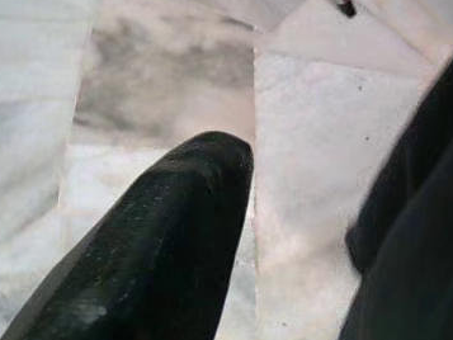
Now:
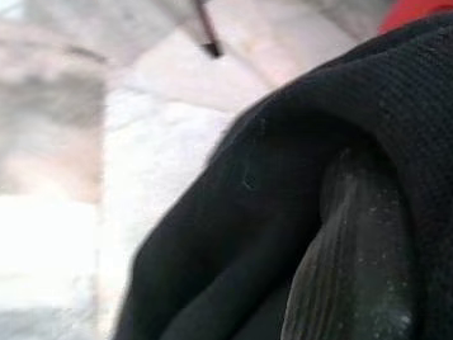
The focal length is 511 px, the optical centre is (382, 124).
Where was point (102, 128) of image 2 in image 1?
[253, 89]
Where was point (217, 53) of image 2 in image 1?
[351, 13]
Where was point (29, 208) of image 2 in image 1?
hidden
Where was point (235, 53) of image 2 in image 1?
[368, 11]
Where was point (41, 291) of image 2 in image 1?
hidden
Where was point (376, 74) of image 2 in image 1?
on the gripper
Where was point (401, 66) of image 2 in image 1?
on the gripper
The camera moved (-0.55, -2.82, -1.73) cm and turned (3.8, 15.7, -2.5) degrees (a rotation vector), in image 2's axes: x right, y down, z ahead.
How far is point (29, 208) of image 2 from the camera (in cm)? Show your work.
Same point in image 1: hidden, so can't triangulate
Estimated depth ≈ 76.3 cm
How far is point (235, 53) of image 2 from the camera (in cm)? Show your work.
Same point in image 1: (368, 11)
Lens distortion: small
With the camera's turn undone = (368, 11) rotated by (-3.8, -15.7, 2.5) degrees = (229, 38)
Disparity in y = 38 - 53 = -15 px
Pixels from centre = 38 - 124 = -86 px
Depth = (focal length · move down - pixels from centre · move ahead) / disparity = (511 · (-2.82) - (-86) · (-1.73)) / (-15) = (-1441.02 - 148.78) / (-15) = -1589.8 / (-15) = 106.0 cm
